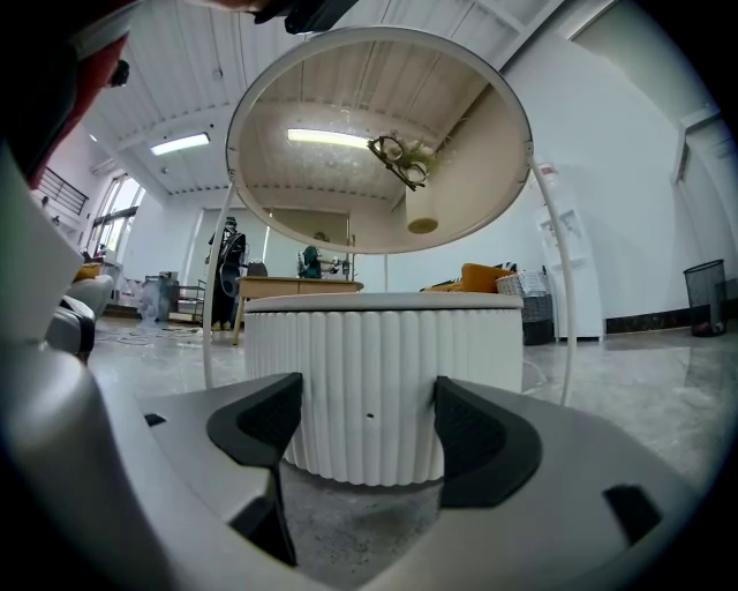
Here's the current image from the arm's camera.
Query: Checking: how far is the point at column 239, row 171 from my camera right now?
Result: The depth is 22.6 cm.
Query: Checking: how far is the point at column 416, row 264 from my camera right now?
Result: The depth is 300.1 cm.
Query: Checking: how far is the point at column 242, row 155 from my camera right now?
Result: The depth is 20.0 cm.
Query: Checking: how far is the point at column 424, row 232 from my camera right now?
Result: The depth is 50.6 cm.
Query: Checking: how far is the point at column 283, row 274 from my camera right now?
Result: The depth is 344.7 cm.
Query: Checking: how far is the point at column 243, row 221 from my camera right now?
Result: The depth is 333.1 cm.
